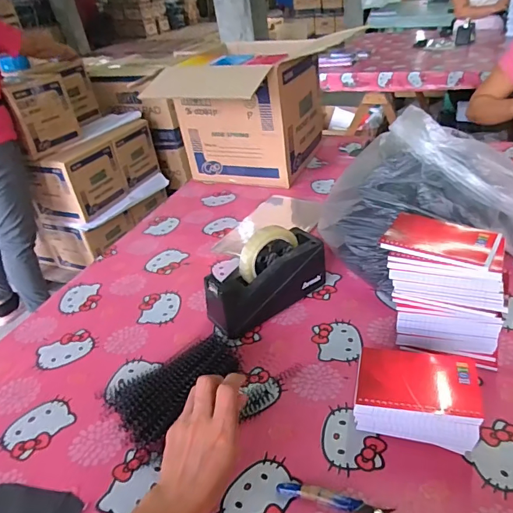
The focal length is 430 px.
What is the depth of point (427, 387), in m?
0.479
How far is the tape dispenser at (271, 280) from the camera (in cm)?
68.9
